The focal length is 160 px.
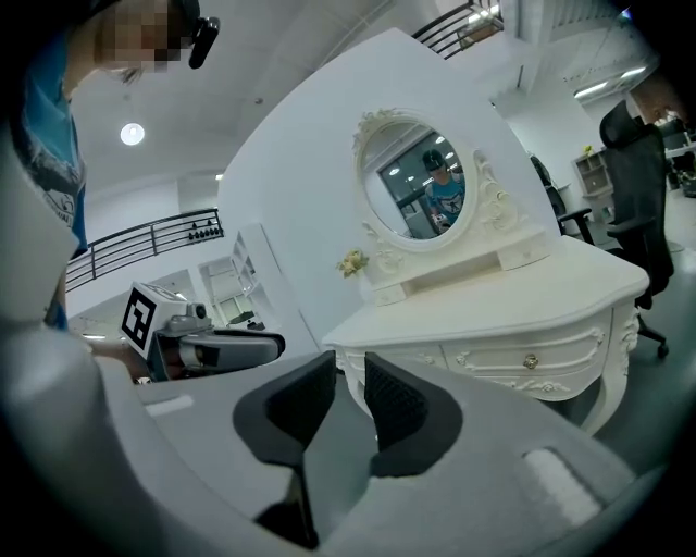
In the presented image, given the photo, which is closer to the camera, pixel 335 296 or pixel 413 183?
pixel 413 183

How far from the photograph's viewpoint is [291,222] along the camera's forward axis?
1.272m

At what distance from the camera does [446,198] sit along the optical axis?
0.569 metres

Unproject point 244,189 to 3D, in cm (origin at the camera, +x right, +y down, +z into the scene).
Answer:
(-133.7, -109.2, 177.5)

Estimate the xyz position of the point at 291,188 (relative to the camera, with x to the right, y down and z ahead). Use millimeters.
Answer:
(-431, -661, 1147)

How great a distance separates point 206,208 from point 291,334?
14.387 feet

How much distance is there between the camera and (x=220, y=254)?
283.4cm

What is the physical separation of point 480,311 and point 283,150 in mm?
1563

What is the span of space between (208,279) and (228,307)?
43.86 inches

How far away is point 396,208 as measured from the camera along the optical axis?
72.0 cm

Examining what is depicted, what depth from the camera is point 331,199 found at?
935mm

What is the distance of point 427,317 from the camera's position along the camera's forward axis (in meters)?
0.437

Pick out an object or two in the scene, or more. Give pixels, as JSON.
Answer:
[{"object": "table", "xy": [511, 306]}]

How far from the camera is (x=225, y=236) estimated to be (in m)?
2.952

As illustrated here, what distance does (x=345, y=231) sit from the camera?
939 millimetres

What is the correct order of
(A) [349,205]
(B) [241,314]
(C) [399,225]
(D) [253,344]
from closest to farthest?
(D) [253,344] → (C) [399,225] → (A) [349,205] → (B) [241,314]

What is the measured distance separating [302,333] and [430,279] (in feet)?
4.663

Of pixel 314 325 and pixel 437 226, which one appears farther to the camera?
pixel 314 325
